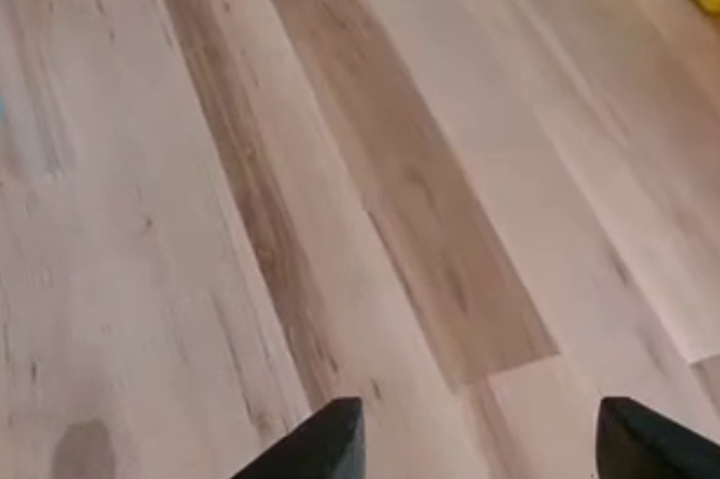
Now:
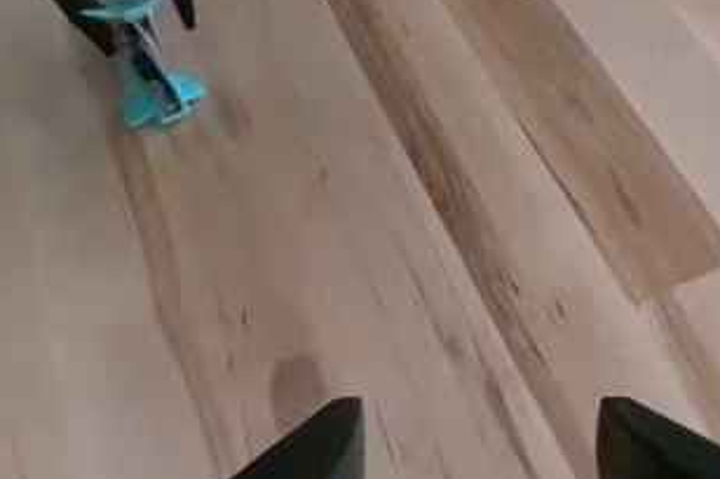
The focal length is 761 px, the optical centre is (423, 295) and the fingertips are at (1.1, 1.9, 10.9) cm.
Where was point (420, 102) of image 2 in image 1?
[261, 158]
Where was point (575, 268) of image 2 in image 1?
[398, 350]
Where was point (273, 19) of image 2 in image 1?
[116, 50]
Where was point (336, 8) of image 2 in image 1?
[186, 49]
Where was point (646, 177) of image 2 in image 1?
[478, 263]
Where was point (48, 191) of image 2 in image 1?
out of view
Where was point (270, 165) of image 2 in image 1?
[90, 205]
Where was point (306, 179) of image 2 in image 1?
[128, 226]
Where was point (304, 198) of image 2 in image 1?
[122, 245]
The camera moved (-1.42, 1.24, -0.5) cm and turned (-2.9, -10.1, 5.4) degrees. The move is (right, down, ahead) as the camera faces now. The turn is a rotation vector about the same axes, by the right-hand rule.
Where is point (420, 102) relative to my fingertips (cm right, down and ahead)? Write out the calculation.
In image 1: (261, 158)
Lens distortion: small
Corrected for the turn = (261, 158) rotated by (2.9, 10.1, -5.4) degrees = (383, 131)
Parallax in x = 383 − 420 = -37 px
Pixels from centre = 383 − 423 = -40 px
Depth = (focal length × move right − pixels from centre × move ahead) ÷ parallax = (761 × (-1.42) − (-40) × (-0.5)) ÷ (-37) = (-1080.62 − 20) ÷ (-37) = -1100.62 ÷ (-37) = 29.7 cm
Right of the camera = (x − centre x) × depth ÷ focal length = (420 − 423) × 29.7 ÷ 761 = -0.1 cm
Down from the camera = (y − centre y) × depth ÷ focal length = (102 − 295) × 29.7 ÷ 761 = -7.5 cm
Offset = (right, down, depth) − fingertips = (-0.1, -7.5, 29.7) − (1.1, 1.9, 10.9) = (-1.2, -9.4, 18.8) cm
Would closing now pinch that exact spot? no
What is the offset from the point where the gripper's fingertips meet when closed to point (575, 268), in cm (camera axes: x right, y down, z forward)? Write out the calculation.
In image 1: (398, 350)
Lens distortion: small
Corrected for the turn = (398, 350) rotated by (2.9, 10.1, -5.4) degrees = (536, 307)
Parallax in x = 536 − 575 = -39 px
Pixels from centre = 536 − 423 = 113 px
Depth = (focal length × move right − pixels from centre × move ahead) ÷ parallax = (761 × (-1.42) − 113 × (-0.5)) ÷ (-39) = (-1080.62 − (-56.5)) ÷ (-39) = -1024.12 ÷ (-39) = 26.3 cm
Right of the camera = (x − centre x) × depth ÷ focal length = (575 − 423) × 26.3 ÷ 761 = 5.3 cm
Down from the camera = (y − centre y) × depth ÷ focal length = (268 − 295) × 26.3 ÷ 761 = -0.9 cm
Offset = (right, down, depth) − fingertips = (5.3, -0.9, 26.3) − (1.1, 1.9, 10.9) = (4.2, -2.8, 15.4) cm
Would closing now pinch that exact spot? no
